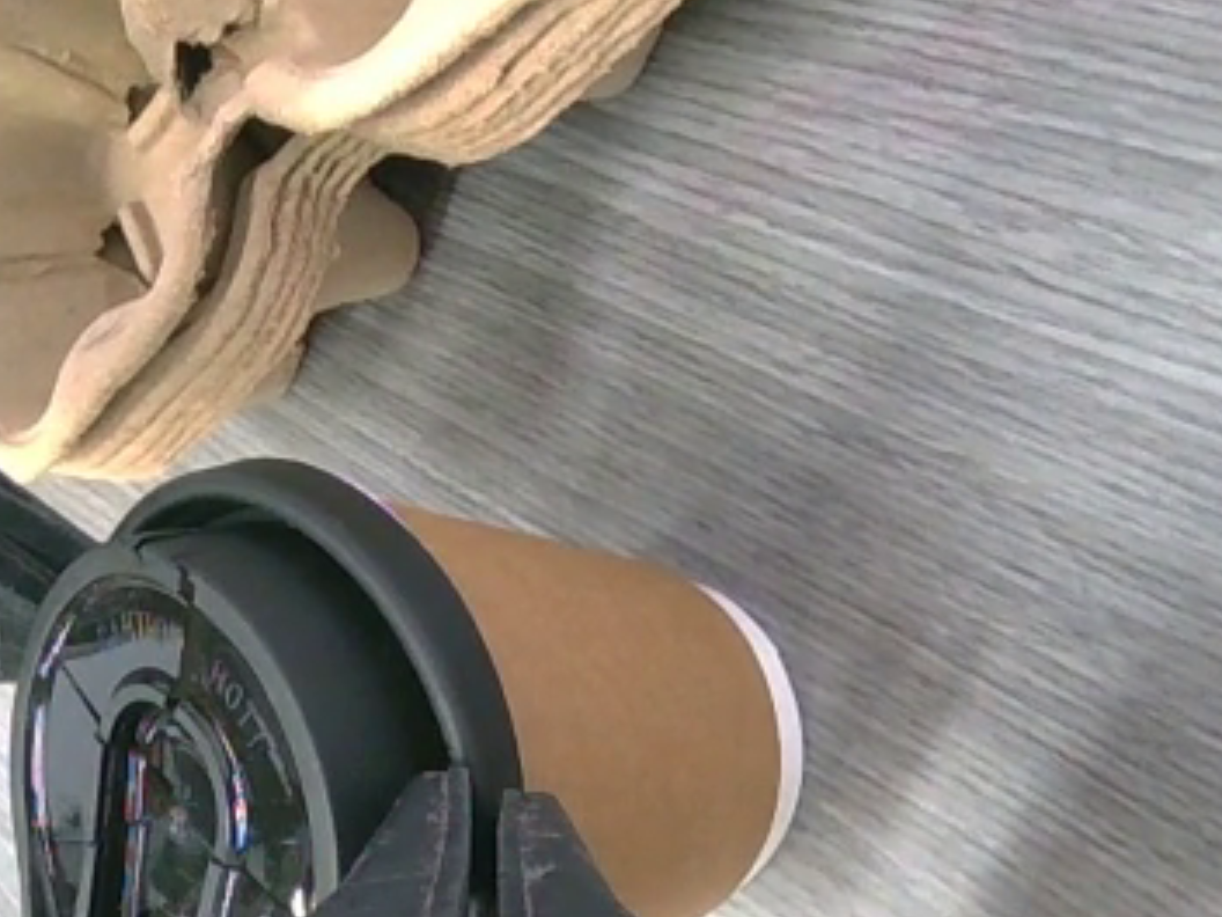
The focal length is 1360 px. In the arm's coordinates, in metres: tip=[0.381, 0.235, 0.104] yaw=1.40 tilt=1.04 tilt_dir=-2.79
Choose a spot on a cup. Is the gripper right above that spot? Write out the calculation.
Cup: at (282, 644)
Spot straight below the gripper: (866, 760)
Gap right in the picture ≈ -0.017 m
Gap up in the picture ≈ 0.019 m
Picture right, in the arm's axes = (cos(yaw), sin(yaw)) = (cos(1.40), sin(1.40)) = (0.170, 0.985)
Picture up, in the arm's axes = (-sin(yaw), cos(yaw)) = (-0.985, 0.170)
Move = gap right × picture right + gap up × picture up = -0.017 × (0.170, 0.985) + 0.019 × (-0.985, 0.170) = (-0.022, -0.014) m
Target = tip + move = (0.381, 0.235) + (-0.022, -0.014) = (0.359, 0.221) m
Distance to move = √((-0.022)² + (-0.014)²) = 0.026 m
Lined up (within 0.02 m)? 0.026 ≥ 0.02, so no
